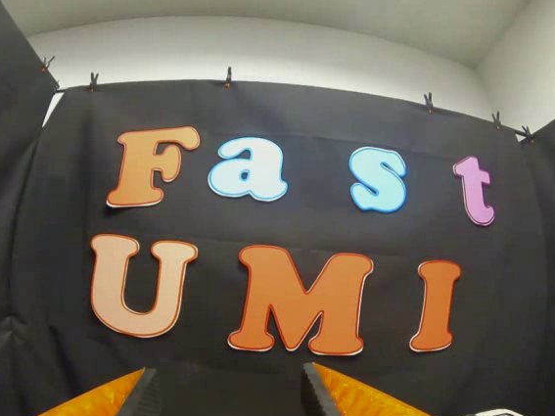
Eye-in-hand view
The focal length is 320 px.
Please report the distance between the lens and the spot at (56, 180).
80.3 centimetres from the camera.
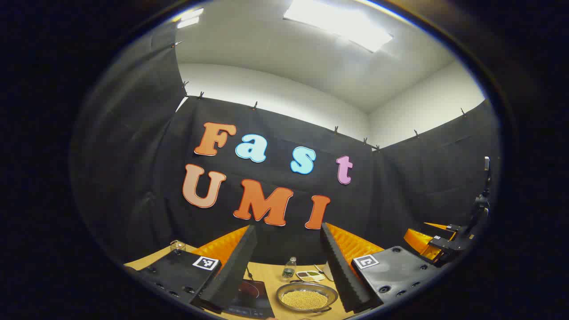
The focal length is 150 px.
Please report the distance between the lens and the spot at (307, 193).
91.8 centimetres from the camera.
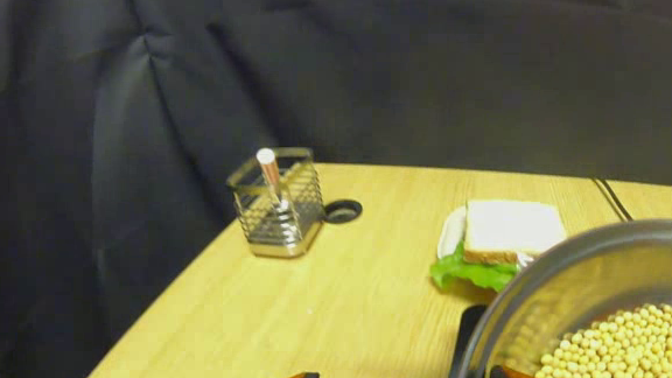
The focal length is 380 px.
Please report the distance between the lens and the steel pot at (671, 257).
16.3 centimetres from the camera.
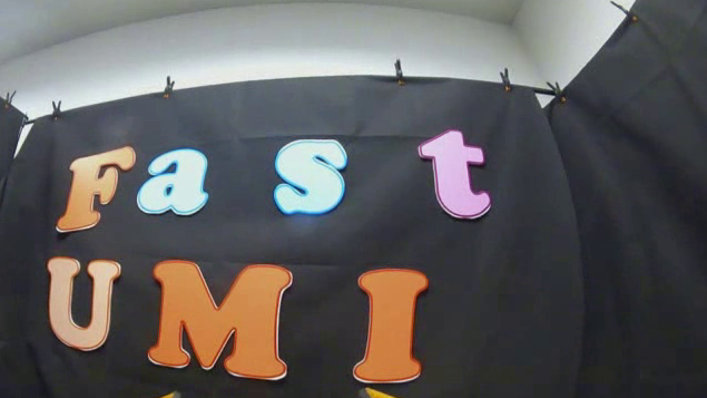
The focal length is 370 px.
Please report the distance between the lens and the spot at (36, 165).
86.5 centimetres from the camera.
